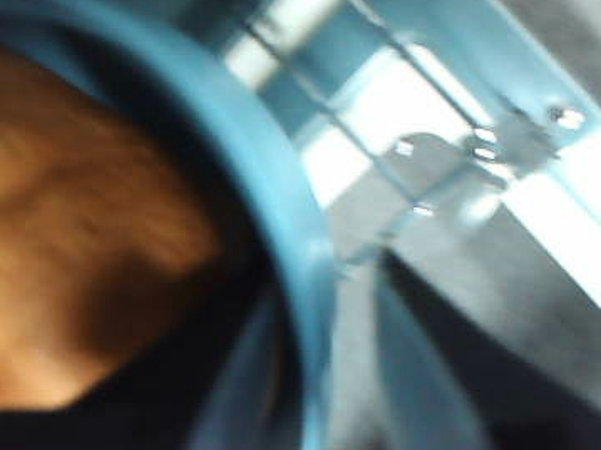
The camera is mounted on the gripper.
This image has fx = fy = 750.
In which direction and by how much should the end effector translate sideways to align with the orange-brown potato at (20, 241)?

Around 50 millimeters left.

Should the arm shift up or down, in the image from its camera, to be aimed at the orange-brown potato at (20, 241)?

It has to go up to point at the orange-brown potato at (20, 241).

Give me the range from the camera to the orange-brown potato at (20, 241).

The orange-brown potato at (20, 241) sits about 121 millimeters away.

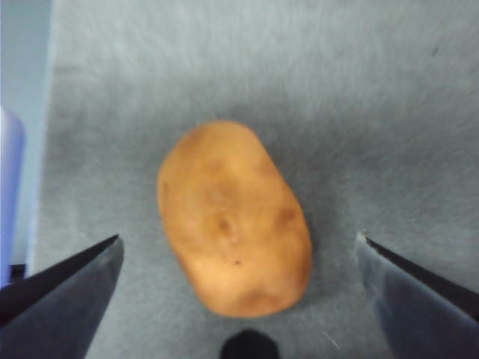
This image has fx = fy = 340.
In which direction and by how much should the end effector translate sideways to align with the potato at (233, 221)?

Around 5 millimeters left.

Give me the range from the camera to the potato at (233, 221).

The potato at (233, 221) sits about 133 millimeters away.

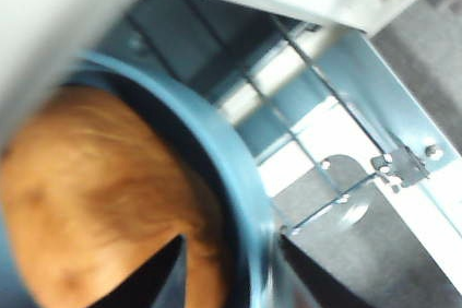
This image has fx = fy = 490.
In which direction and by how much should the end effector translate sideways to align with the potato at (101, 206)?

Around 36 millimeters left.

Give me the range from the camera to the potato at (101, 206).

The potato at (101, 206) sits about 134 millimeters away.

